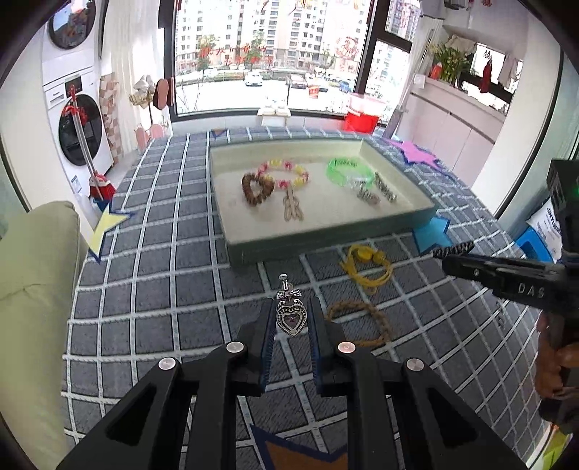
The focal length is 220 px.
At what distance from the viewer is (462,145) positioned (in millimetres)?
1231

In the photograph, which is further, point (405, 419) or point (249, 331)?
point (249, 331)

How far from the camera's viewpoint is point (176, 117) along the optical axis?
157.4 cm

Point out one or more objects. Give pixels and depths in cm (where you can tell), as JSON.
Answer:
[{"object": "green cushion", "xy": [33, 289]}, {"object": "silver heart pendant", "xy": [290, 318], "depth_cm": 12.4}, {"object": "jewelry tray", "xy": [325, 241], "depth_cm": 22.7}]

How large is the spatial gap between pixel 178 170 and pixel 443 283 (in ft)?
1.35

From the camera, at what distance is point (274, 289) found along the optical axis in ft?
0.65

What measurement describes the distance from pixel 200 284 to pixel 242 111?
2.00 meters

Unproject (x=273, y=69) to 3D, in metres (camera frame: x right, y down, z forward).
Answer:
(-0.165, -1.570, 1.513)

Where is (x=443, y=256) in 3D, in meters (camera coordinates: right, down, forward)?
(0.145, 0.009, 0.178)

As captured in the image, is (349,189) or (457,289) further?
(349,189)

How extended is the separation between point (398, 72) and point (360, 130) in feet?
2.90

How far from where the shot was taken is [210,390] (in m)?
0.05

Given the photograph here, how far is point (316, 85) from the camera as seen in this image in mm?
1689

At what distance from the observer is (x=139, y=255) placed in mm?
201

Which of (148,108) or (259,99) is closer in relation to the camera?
(148,108)

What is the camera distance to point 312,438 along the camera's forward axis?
4.61 inches

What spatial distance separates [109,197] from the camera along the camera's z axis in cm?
91.5

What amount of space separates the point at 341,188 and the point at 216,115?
6.245 ft
